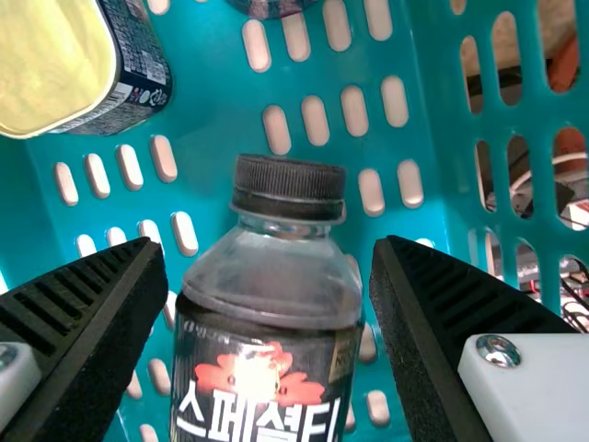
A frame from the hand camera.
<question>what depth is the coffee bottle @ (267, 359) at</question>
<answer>0.106 m</answer>
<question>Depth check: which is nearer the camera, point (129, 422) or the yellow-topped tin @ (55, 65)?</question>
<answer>the yellow-topped tin @ (55, 65)</answer>
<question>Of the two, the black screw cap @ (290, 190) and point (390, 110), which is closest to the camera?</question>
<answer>the black screw cap @ (290, 190)</answer>
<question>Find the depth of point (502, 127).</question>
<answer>0.111 m</answer>
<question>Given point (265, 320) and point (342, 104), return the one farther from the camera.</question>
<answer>point (342, 104)</answer>
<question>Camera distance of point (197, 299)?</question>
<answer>0.113 m</answer>
